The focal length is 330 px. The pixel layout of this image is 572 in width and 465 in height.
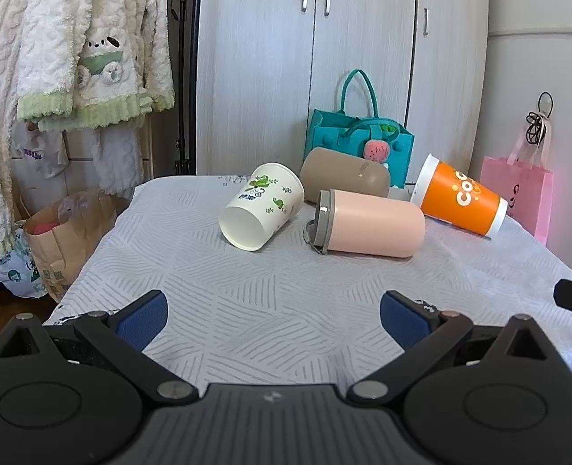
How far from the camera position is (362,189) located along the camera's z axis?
394 millimetres

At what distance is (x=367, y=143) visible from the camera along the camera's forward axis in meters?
0.846

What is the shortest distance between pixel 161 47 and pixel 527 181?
1143mm

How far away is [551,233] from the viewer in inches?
30.37

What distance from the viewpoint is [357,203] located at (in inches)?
12.92

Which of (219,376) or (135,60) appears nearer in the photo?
(219,376)

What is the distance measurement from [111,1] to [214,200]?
1.702 feet

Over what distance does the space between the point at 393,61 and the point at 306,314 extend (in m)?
0.997

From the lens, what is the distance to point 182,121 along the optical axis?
108.0cm

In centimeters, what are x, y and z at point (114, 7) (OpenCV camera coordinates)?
(-35.8, -47.1, 51.2)

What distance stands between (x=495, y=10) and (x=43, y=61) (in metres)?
1.468

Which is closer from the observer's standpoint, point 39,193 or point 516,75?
point 516,75

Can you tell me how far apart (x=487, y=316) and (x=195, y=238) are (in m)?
0.306

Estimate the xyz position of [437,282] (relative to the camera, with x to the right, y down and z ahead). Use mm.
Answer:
(153, 51, 310)

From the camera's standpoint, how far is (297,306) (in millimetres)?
266

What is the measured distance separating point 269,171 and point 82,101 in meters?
0.496

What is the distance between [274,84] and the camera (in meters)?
0.939

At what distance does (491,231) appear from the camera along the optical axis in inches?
15.83

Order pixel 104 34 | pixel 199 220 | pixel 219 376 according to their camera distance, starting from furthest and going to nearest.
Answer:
pixel 104 34 → pixel 199 220 → pixel 219 376

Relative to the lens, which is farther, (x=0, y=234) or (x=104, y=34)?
(x=0, y=234)

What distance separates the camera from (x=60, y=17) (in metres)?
0.395

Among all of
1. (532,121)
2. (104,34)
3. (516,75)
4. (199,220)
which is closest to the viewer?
(199,220)

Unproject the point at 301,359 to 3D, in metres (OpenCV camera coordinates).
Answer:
(0.011, 0.085, 0.213)
